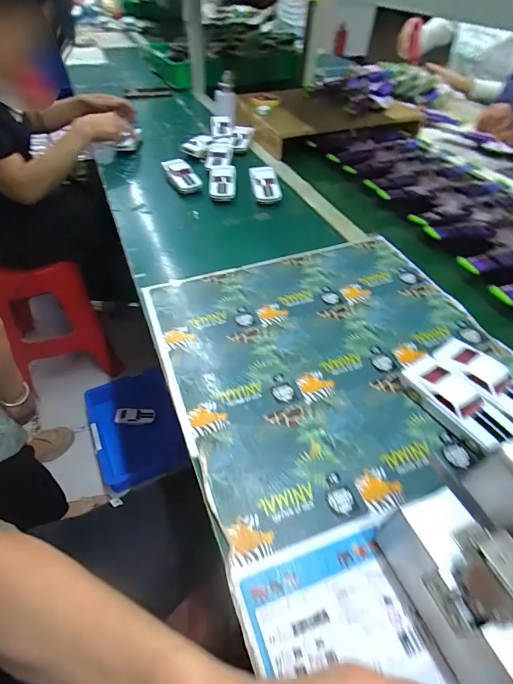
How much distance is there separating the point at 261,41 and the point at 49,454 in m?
1.722

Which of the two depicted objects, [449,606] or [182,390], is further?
[182,390]

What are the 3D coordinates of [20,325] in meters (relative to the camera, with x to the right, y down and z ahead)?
(-1.045, -0.073, 1.542)

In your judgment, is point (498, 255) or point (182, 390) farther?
point (498, 255)

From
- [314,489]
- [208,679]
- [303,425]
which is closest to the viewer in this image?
[208,679]

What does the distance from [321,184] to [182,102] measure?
2.607ft

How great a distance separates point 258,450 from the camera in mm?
410

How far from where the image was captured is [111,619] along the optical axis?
0.258 metres

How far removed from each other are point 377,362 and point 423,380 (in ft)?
0.231

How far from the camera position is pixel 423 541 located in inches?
11.14

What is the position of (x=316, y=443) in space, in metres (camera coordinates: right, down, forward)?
(0.067, 0.116, 0.417)

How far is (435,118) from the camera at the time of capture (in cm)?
106.4

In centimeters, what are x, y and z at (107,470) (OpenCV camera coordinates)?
(-46.1, 39.6, 108.5)

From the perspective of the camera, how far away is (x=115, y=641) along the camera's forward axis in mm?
246

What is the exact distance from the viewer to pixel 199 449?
0.406 meters

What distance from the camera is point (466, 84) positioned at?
133.2 centimetres

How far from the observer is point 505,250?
2.103 ft

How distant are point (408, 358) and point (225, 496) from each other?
0.305m

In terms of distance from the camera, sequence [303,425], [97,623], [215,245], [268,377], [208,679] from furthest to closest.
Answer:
[215,245], [268,377], [303,425], [97,623], [208,679]

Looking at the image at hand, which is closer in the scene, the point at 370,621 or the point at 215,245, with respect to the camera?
the point at 370,621

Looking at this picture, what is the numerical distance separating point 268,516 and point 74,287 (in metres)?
1.033

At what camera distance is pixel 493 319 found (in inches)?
24.67

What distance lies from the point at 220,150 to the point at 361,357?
0.721 meters
